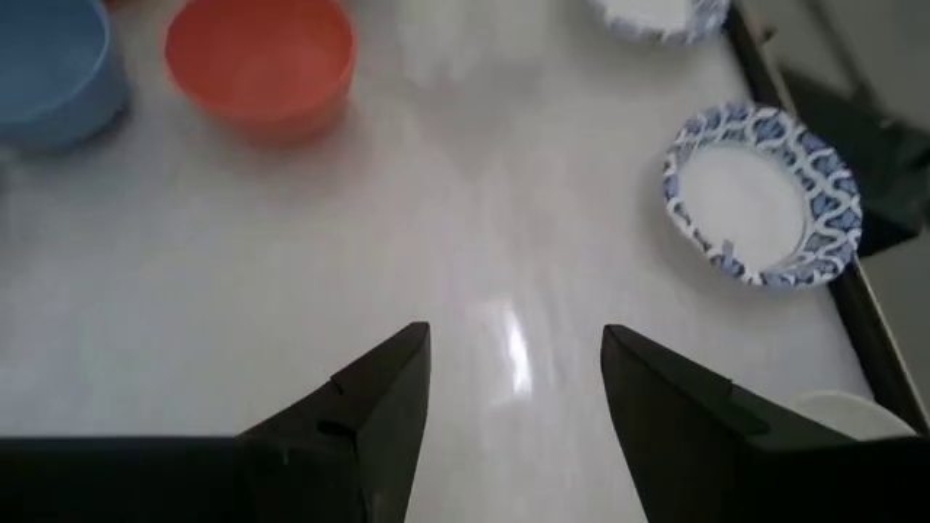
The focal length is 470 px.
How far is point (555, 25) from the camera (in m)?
0.52
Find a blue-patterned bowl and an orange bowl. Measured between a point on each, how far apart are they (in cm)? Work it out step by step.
Blue-patterned bowl: at (741, 124), depth ≈ 45.3 cm
Orange bowl: at (259, 53), depth ≈ 44.2 cm
Gap across the image ≈ 46.8 cm
Depth gap = 45.3 − 44.2 = 1.1 cm
Distance = √(gap across the image² + depth gap²) = √(46.8² + 1.1²) = 46.8 cm
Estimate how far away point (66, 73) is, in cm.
39.8
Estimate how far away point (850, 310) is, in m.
0.42
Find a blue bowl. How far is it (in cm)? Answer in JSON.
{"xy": [63, 77], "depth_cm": 39.7}
